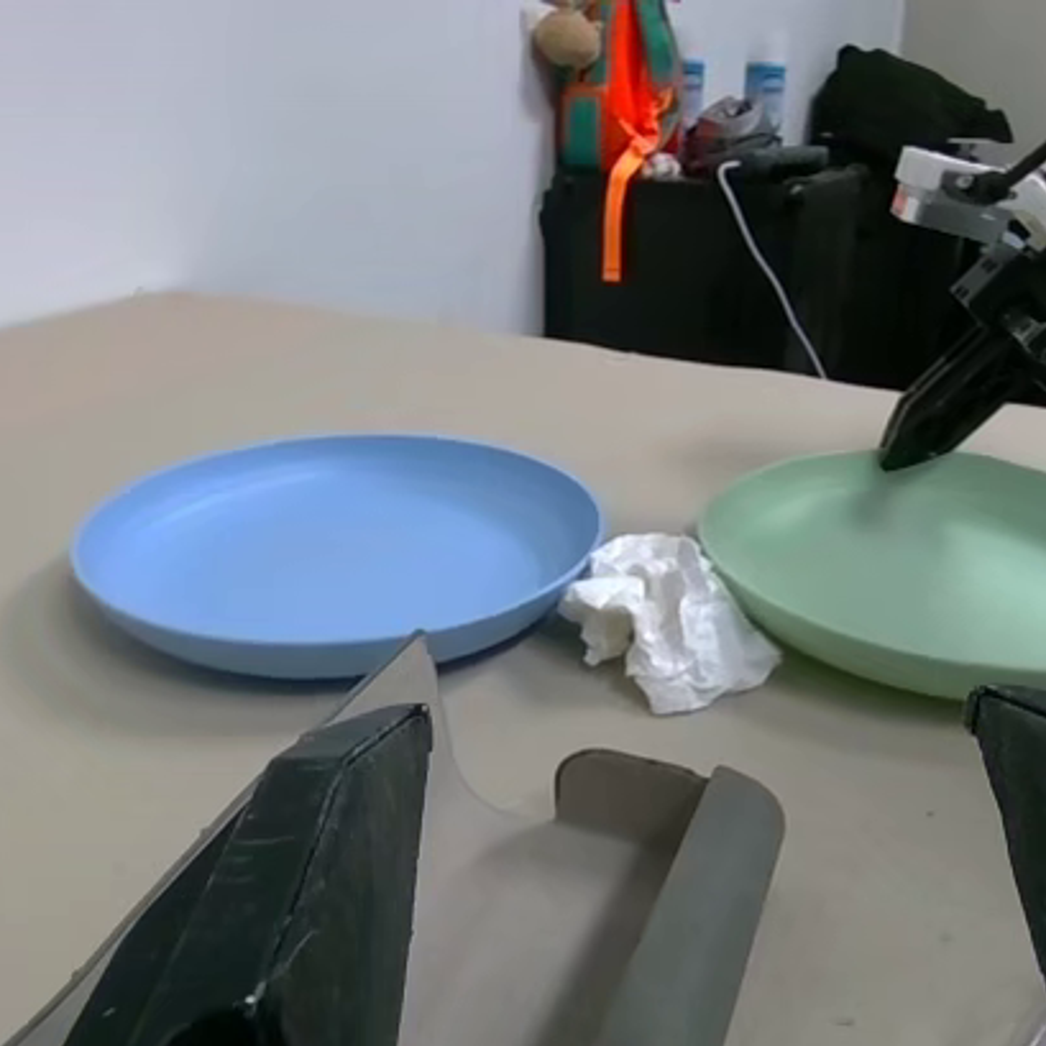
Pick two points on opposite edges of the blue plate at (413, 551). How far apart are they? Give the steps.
True size: about 17.0 cm
Edge pixels: (78, 575), (599, 538)
Size in pixels = sqrt((599 - 78)^2 + (575 - 538)^2) = 522 px
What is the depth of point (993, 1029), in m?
0.207
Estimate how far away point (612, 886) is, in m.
0.221
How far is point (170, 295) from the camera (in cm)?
75.5
